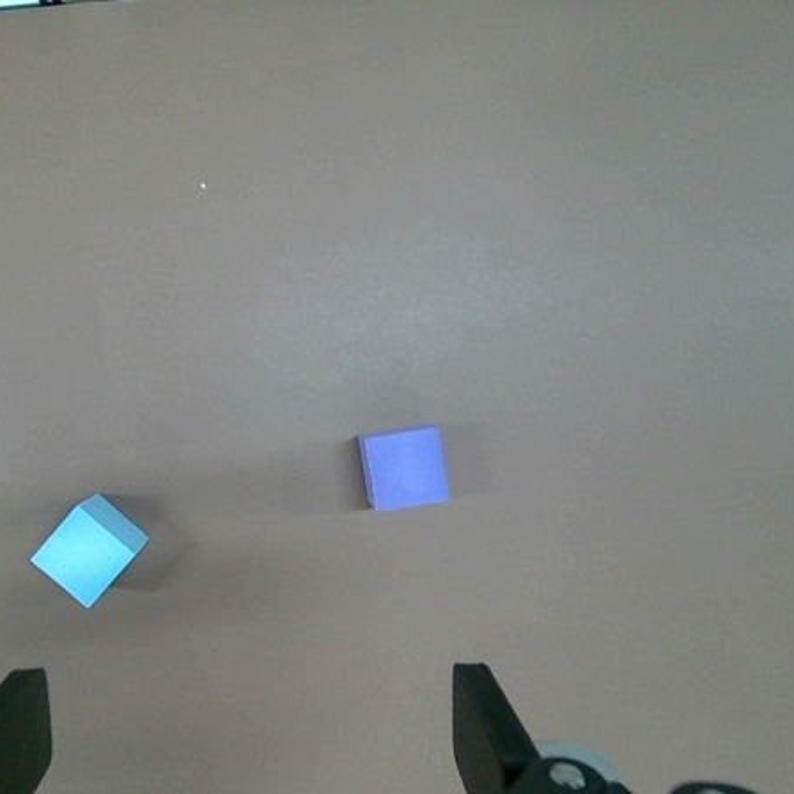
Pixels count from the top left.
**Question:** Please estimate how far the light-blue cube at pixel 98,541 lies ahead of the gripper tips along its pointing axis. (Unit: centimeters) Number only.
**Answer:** 37.5

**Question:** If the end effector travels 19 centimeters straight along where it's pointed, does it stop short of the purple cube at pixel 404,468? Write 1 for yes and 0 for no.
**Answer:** 1

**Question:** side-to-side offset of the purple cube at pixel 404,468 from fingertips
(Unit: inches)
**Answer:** right 3.9

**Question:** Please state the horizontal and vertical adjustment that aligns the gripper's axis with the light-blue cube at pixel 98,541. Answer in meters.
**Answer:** left 0.143, down 0.074

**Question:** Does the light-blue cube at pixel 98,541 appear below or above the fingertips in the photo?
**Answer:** above

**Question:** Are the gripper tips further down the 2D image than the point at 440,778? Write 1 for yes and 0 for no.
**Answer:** 0

